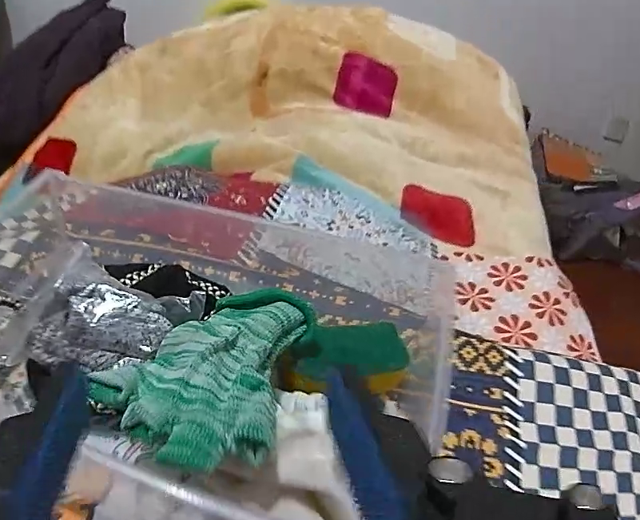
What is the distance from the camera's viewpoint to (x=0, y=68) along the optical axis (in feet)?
2.468

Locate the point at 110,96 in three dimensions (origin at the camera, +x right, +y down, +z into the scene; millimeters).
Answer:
(-319, -261, 695)

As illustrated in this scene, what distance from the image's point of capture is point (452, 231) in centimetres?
52.1

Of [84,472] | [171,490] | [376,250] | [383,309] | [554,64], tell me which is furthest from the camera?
[554,64]

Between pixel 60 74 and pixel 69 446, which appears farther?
pixel 60 74

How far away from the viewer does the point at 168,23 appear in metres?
1.432

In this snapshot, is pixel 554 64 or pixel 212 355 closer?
pixel 212 355

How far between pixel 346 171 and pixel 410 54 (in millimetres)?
263

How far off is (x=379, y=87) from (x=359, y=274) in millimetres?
462

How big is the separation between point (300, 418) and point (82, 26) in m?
0.930

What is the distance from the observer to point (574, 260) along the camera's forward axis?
1.310 meters

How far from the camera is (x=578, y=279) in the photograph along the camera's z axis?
1256 mm

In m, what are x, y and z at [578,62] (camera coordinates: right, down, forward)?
(0.873, -0.609, 1.352)

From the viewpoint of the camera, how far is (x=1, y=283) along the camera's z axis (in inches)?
9.88

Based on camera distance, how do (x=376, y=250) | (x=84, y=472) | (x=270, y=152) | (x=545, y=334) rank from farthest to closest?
(x=270, y=152), (x=545, y=334), (x=376, y=250), (x=84, y=472)

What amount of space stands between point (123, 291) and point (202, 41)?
0.601 m

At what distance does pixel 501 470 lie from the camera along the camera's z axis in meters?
0.247

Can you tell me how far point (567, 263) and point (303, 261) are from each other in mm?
1262

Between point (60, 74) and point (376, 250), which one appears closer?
point (376, 250)

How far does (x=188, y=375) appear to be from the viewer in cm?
18.2

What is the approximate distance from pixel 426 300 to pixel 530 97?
1.459 m

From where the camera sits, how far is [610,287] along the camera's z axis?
1.239 meters

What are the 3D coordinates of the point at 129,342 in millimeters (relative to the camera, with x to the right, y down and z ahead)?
(-88, 39, 218)
